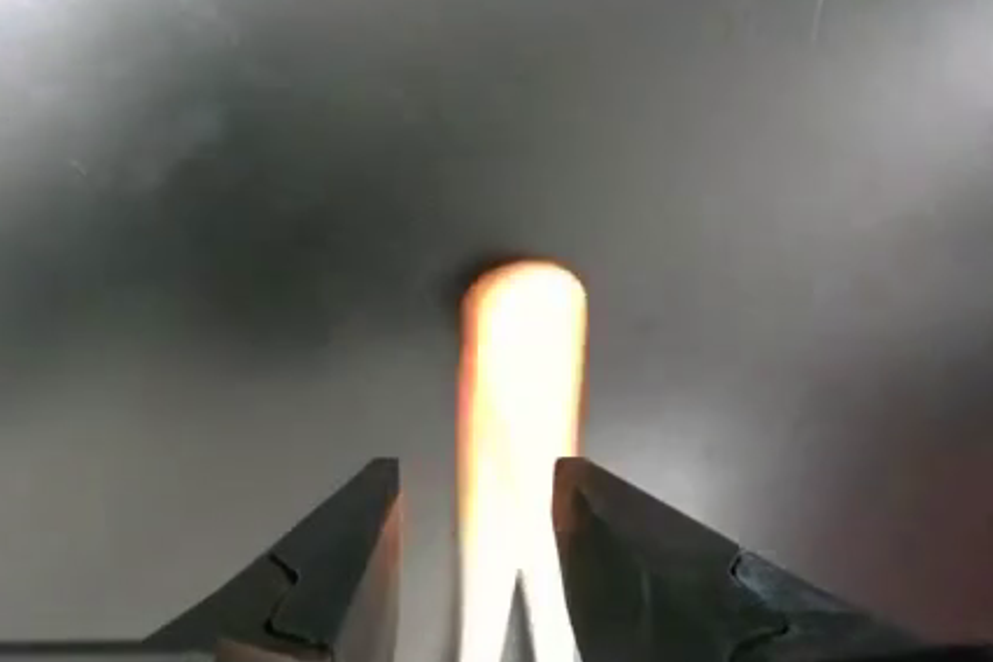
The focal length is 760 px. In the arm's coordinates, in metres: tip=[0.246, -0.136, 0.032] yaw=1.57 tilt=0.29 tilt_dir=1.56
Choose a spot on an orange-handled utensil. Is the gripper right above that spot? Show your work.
Orange-handled utensil: at (520, 378)
Going straight down, the gripper lands at: (404, 393)
Error right in the picture ≈ 0.019 m
Error up in the picture ≈ 0.005 m
Picture right, in the arm's axes = (cos(yaw), sin(yaw)) = (cos(1.57), sin(1.57)) = (0.001, 1.000)
Picture up, in the arm's axes = (-sin(yaw), cos(yaw)) = (-1.000, 0.001)
Move = error right × picture right + error up × picture up = 0.019 × (0.001, 1.000) + 0.005 × (-1.000, 0.001) = (-0.005, 0.019) m
New position = tip + move = (0.246, -0.136) + (-0.005, 0.019) = (0.241, -0.117) m
Distance to move = √((-0.005)² + 0.019²) = 0.01965 m
Lined up (within 0.02 m)? 0.01965 < 0.02, so yes
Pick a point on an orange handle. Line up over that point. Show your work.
Orange handle: at (518, 495)
Going straight down, the gripper lands at: (404, 393)
Error right in the picture ≈ 0.020 m
Error up in the picture ≈ -0.020 m
Picture right, in the arm's axes = (cos(yaw), sin(yaw)) = (cos(1.57), sin(1.57)) = (0.001, 1.000)
Picture up, in the arm's axes = (-sin(yaw), cos(yaw)) = (-1.000, 0.001)
Move = error right × picture right + error up × picture up = 0.020 × (0.001, 1.000) + (-0.020) × (-1.000, 0.001) = (0.020, 0.020) m
New position = tip + move = (0.246, -0.136) + (0.020, 0.020) = (0.266, -0.116) m
Distance to move = √(0.020² + 0.020²) = 0.028 m
Lined up before moving (within 0.02 m)? 0.028 ≥ 0.02, so no
